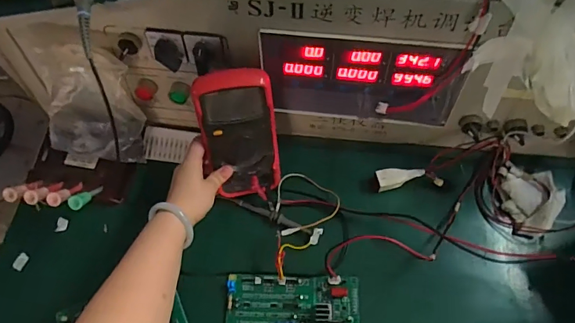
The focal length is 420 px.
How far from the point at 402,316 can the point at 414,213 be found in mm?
143

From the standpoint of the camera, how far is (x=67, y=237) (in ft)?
2.032

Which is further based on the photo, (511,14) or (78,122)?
(78,122)

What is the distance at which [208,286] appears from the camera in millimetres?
573

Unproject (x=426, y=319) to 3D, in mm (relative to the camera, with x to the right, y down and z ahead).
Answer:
(186, 211, 555)

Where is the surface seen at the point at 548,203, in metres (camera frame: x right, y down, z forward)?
(0.363, 0.059, 0.579)

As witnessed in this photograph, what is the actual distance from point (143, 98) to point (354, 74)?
0.303 metres

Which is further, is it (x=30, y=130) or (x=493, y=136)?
(x=30, y=130)

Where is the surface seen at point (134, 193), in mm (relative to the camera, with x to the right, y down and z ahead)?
(-245, 52, 666)

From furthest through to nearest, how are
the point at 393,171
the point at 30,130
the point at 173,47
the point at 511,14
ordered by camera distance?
1. the point at 30,130
2. the point at 393,171
3. the point at 173,47
4. the point at 511,14

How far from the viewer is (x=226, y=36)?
0.509 meters

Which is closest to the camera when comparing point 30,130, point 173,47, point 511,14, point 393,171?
point 511,14

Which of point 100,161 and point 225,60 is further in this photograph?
point 100,161

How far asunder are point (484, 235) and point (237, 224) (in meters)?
0.360

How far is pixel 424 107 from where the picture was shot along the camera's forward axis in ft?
1.836

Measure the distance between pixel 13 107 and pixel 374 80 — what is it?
764 millimetres

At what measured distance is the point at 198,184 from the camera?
0.533 meters

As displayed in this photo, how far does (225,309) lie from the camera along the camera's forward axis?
57.0cm

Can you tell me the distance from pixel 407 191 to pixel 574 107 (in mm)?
236

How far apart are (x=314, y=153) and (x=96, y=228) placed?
34.6 cm

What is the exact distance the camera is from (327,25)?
477mm

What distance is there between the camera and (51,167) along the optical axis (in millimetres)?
630

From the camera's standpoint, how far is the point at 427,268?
1.886 feet
